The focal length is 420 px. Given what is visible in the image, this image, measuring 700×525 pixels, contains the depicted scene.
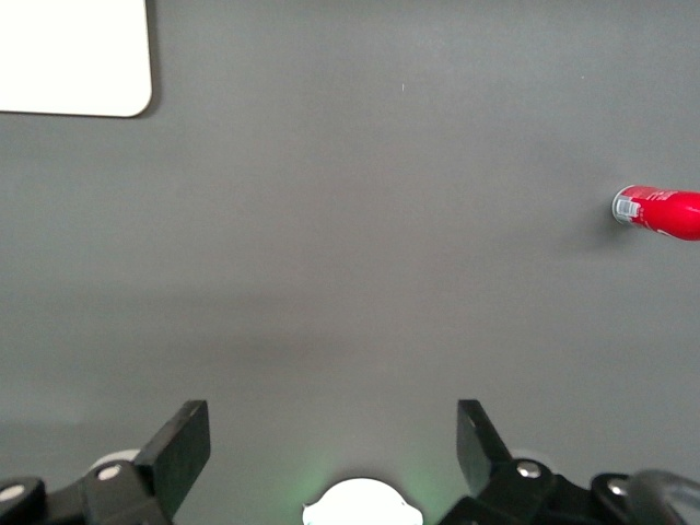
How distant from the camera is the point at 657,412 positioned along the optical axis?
0.607 m

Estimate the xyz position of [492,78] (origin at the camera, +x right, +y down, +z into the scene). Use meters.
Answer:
(0.165, -0.222, 0.503)

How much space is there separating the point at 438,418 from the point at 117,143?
57.2 cm

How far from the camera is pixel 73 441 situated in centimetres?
62.6

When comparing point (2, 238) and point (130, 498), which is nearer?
point (130, 498)

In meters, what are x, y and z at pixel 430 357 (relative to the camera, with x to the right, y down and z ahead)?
(0.106, 0.132, 0.593)

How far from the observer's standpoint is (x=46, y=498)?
100mm

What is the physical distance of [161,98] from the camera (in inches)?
20.11

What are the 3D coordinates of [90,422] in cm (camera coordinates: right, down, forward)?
(-39.3, 23.7, 62.0)

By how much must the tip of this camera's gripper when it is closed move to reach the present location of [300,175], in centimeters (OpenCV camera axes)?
(-5.9, -16.4, 37.8)

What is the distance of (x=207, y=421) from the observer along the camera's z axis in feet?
0.521

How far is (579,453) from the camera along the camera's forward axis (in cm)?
62.3

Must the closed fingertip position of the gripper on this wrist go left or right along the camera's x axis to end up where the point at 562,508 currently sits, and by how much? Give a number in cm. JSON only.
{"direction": "right", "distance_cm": 5.4}

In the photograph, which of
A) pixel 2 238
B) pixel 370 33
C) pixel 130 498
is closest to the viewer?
pixel 130 498

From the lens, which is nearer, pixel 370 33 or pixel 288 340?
pixel 370 33

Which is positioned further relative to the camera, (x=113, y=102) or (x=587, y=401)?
(x=587, y=401)

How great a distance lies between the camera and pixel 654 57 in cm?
49.5

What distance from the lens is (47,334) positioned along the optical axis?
587 millimetres

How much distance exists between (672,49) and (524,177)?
21.8 centimetres

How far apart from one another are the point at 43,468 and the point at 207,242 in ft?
1.471

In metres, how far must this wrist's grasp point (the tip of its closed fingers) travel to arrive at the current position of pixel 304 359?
0.453

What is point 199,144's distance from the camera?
52.5cm

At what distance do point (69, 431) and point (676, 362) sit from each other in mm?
888

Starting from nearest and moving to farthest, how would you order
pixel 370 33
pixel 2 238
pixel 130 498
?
1. pixel 130 498
2. pixel 370 33
3. pixel 2 238

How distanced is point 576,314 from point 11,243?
76.8 cm

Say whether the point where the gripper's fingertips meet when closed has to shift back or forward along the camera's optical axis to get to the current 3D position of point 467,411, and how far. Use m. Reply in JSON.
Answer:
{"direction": "back", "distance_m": 0.025}

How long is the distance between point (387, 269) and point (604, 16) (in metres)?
0.393
